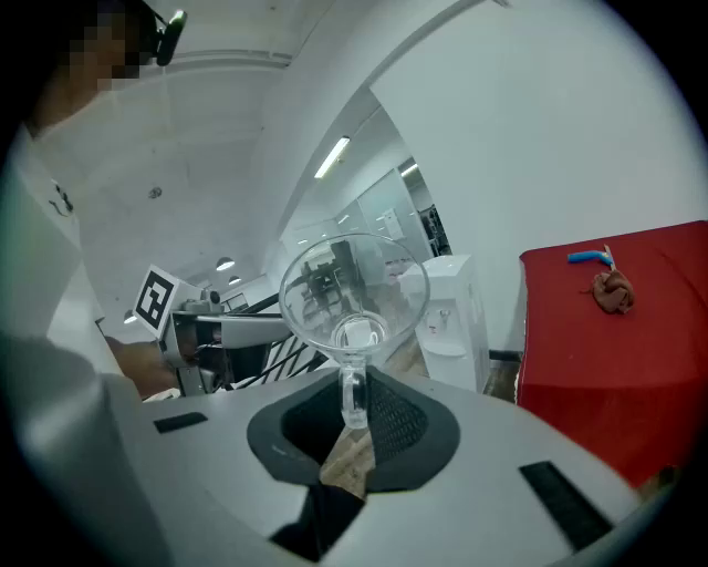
Input: What's the depth of the surface at (493, 357) in this frame?
A: 915 mm B: 433 mm
Output: A
Input: What's the depth of the surface at (389, 410) in this frame?
A: 47 mm B: 76 mm C: 124 mm D: 201 mm
Output: B
Input: What's the depth of the surface at (329, 189) in this frame?
A: 11529 mm B: 3955 mm C: 6753 mm
Output: B
Input: What's the depth of the surface at (497, 271) in this frame?
A: 772 mm B: 1101 mm
Output: A
Input: What's the depth of the surface at (372, 130) in this frame?
A: 1252 mm B: 4793 mm C: 640 mm D: 2450 mm
Output: D
Input: What's the depth of the surface at (496, 313) in this frame?
A: 847 mm B: 546 mm C: 1315 mm
Output: A
Input: Give me the range from the camera to the surface at (395, 142).
A: 2542 mm B: 889 mm C: 1503 mm D: 4298 mm
Output: A
